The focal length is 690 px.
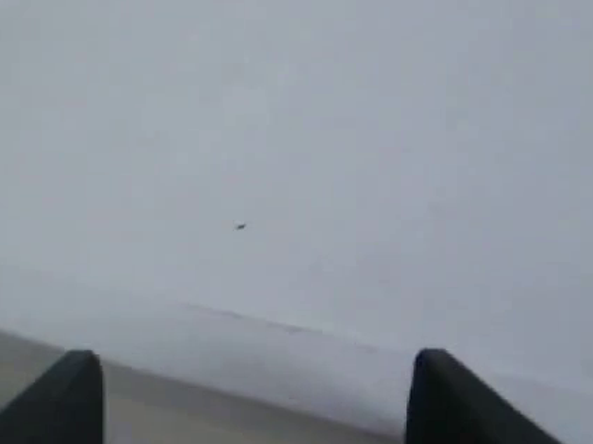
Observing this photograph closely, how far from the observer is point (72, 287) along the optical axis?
16.9 centimetres

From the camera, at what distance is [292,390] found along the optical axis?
0.448ft

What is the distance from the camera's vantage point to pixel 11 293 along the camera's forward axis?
0.171 m

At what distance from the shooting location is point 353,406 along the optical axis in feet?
0.432

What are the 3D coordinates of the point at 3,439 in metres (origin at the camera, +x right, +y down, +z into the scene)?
(-0.036, 0.027, 0.084)

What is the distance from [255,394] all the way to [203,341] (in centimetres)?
1.9

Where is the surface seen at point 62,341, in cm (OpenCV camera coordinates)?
(-5.4, 2.7, 15.7)

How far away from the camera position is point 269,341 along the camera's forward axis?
0.146 meters

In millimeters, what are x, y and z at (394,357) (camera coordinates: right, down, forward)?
(19, 27, 139)

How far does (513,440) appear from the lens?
3.48 inches

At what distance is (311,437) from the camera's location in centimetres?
13.8

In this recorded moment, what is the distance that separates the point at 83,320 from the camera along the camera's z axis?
16.0 cm

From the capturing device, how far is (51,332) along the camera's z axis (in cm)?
16.0
